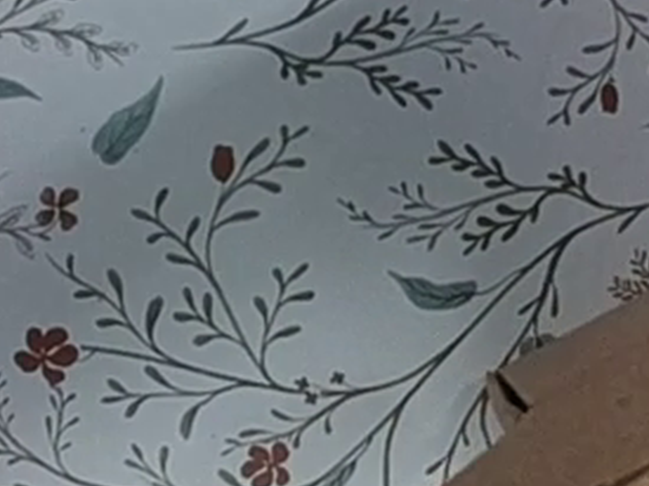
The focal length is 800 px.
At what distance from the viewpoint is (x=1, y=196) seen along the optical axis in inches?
9.56

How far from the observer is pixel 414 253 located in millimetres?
254

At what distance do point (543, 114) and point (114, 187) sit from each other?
142 millimetres

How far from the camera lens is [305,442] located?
249mm

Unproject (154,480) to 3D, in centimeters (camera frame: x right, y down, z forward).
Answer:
(-5.3, 7.6, 24.4)

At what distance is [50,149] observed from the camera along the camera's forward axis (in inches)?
9.63

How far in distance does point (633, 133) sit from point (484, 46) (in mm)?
61

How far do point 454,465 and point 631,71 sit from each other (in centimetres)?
14.7

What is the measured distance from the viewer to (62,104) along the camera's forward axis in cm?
24.6

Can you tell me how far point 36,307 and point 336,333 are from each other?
3.73 inches

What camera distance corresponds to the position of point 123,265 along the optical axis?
0.806ft

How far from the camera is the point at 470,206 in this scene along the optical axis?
25.7 centimetres

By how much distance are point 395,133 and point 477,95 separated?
31 millimetres

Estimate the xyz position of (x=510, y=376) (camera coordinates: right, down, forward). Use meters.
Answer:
(0.058, 0.042, 0.244)

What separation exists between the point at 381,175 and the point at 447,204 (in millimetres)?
23

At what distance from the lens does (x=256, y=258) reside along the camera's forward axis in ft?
0.819

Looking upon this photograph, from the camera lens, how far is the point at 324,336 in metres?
0.251

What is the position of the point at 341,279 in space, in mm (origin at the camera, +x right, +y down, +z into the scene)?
(5, 11, 252)
